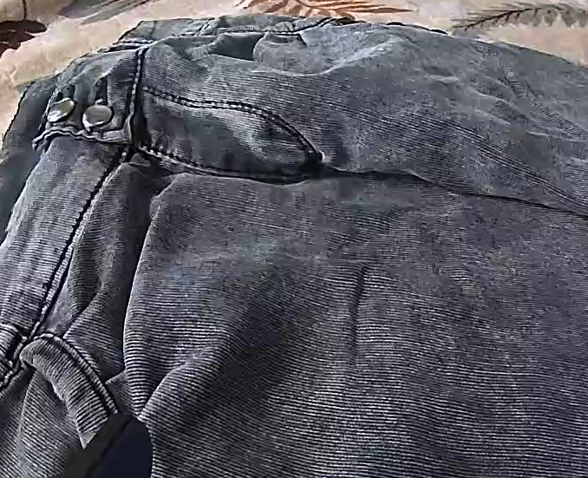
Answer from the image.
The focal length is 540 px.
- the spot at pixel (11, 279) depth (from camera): 0.199 m
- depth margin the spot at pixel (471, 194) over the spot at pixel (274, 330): 0.054 m
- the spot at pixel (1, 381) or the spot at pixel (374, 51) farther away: the spot at pixel (374, 51)
